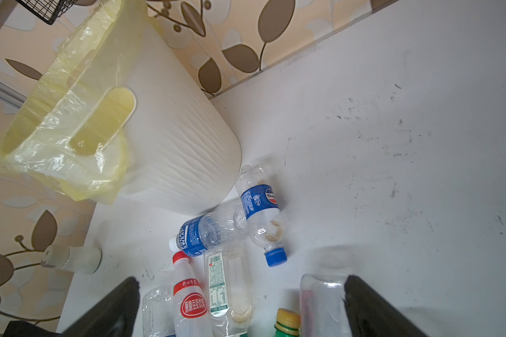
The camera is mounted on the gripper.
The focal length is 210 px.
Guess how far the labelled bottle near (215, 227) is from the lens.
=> 34.4 cm.
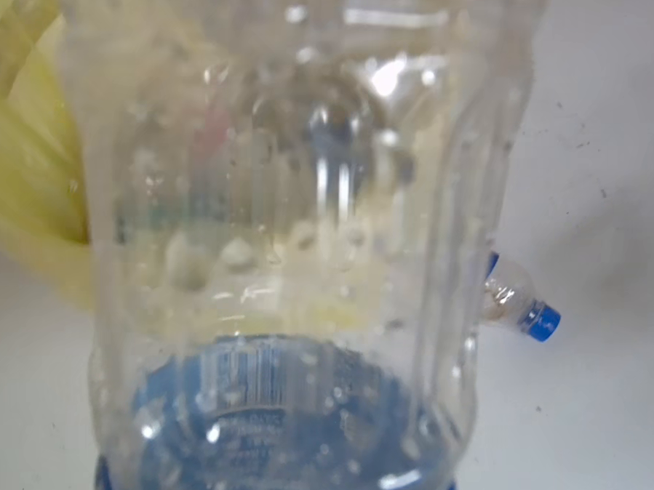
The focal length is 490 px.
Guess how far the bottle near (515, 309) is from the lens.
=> 41.8 cm.
